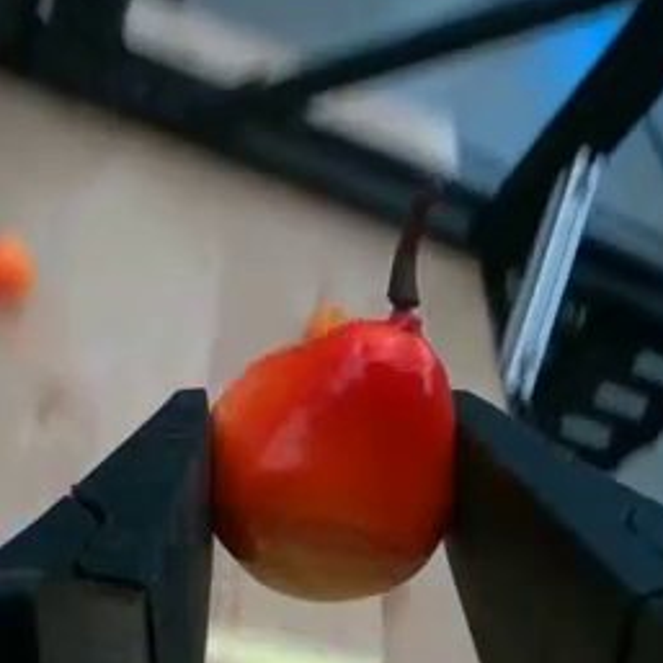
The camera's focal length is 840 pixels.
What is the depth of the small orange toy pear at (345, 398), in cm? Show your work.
Physical size ≈ 2.6 cm
Edges: (220, 398), (450, 398)
Apparent size = 450 - 220 = 230 px
Depth = focal length · physical size / apparent size = 840 · 2.6 / 230 = 9.5 cm
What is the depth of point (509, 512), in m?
0.08
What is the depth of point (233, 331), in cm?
44.4
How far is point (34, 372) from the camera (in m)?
0.38
